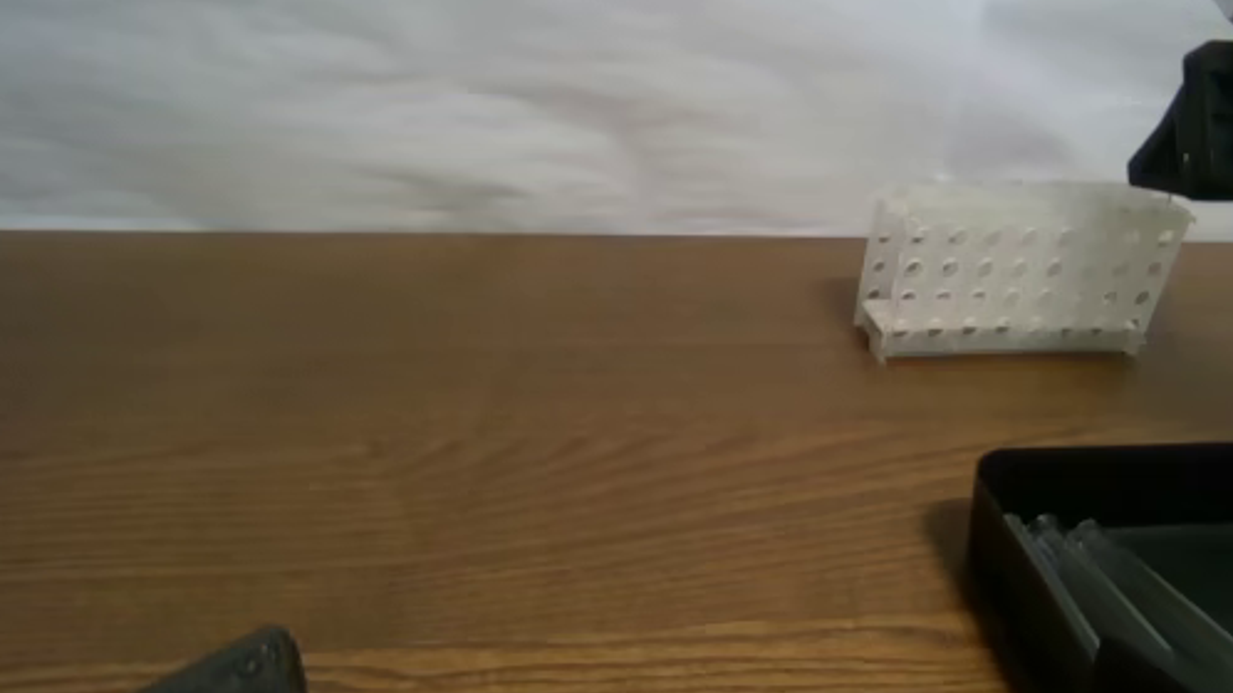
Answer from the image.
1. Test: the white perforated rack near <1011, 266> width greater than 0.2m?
No
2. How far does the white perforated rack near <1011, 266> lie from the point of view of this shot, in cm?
Depth: 45.7cm.
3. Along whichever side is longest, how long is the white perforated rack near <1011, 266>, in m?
That's around 0.180m.
